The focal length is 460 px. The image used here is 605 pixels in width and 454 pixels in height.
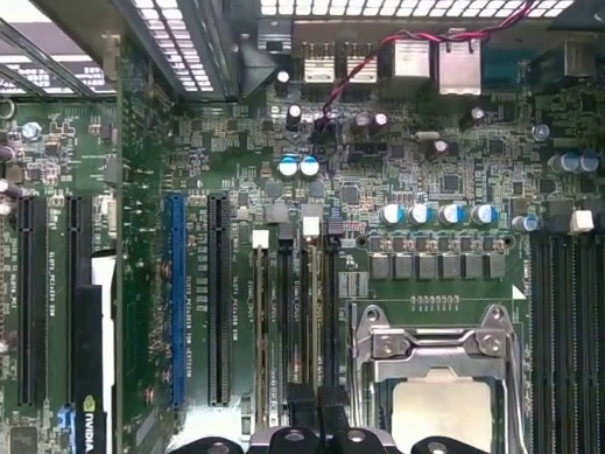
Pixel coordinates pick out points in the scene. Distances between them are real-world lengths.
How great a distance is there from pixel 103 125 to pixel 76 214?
0.041 metres

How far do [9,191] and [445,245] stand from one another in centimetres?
19.2

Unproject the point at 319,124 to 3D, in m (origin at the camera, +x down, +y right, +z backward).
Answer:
(-0.043, 0.007, -0.196)

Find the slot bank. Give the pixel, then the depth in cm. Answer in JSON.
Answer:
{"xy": [288, 314], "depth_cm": 20.3}

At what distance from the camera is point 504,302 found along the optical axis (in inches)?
8.27

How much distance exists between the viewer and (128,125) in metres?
0.137

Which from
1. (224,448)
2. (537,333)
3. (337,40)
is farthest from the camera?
(537,333)

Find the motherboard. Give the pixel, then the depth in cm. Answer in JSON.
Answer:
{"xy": [266, 151], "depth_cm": 20.6}

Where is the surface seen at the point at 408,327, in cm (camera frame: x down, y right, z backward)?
(4.4, 4.7, -20.5)

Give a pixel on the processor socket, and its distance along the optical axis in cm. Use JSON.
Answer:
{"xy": [440, 409], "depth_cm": 20.0}

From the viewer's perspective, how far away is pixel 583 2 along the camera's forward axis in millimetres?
165

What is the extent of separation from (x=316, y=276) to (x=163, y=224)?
69 millimetres

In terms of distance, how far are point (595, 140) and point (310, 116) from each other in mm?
132

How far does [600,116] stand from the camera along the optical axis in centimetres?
21.6

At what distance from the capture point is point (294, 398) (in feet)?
0.464

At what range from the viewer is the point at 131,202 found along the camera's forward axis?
13.9 centimetres

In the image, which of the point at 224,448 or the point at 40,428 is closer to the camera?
the point at 224,448

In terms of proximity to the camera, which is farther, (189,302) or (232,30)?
(189,302)

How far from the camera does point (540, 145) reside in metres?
0.214

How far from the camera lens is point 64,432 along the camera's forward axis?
197 mm
